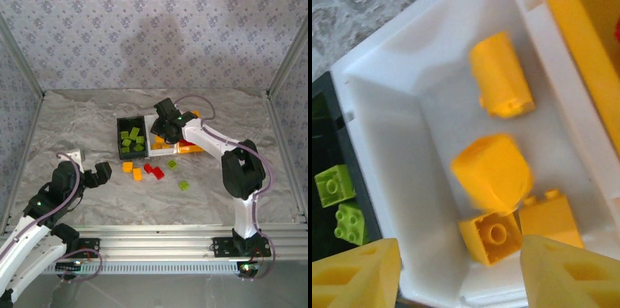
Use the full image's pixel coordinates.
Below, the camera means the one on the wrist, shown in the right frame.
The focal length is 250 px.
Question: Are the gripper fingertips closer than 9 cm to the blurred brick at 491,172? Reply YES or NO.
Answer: YES.

